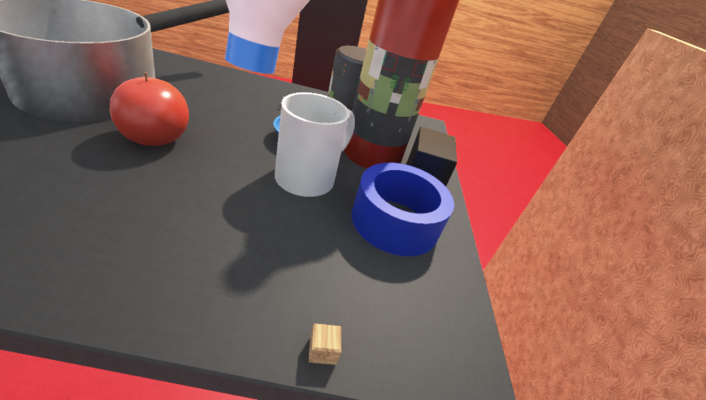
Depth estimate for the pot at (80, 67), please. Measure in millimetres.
Depth: 400 millimetres.
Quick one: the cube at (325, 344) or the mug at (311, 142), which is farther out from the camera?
The mug is the farther one.
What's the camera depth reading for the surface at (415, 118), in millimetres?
The depth is 471 millimetres.
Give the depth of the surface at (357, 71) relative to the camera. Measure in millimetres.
The camera is 508 millimetres from the surface at (357, 71).
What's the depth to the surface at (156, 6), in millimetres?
Around 2365 millimetres.
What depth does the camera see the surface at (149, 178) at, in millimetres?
The depth is 385 millimetres.
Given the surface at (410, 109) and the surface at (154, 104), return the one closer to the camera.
Looks like the surface at (154, 104).
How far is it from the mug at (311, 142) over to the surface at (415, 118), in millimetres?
Roughly 166 millimetres in a straight line.
